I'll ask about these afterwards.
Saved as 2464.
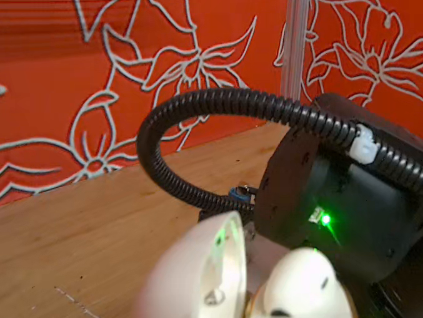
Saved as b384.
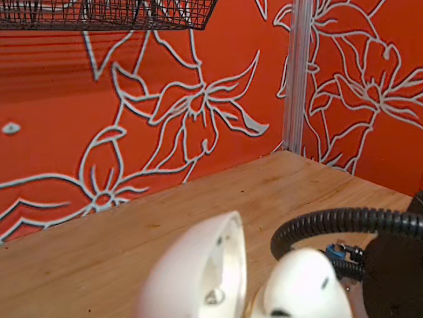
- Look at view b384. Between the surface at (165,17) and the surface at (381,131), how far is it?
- about 48.2 centimeters
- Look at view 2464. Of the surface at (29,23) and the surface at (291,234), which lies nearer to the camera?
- the surface at (291,234)
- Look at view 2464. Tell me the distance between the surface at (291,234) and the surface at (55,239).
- about 43.7 centimeters
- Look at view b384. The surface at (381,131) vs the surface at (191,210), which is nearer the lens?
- the surface at (191,210)
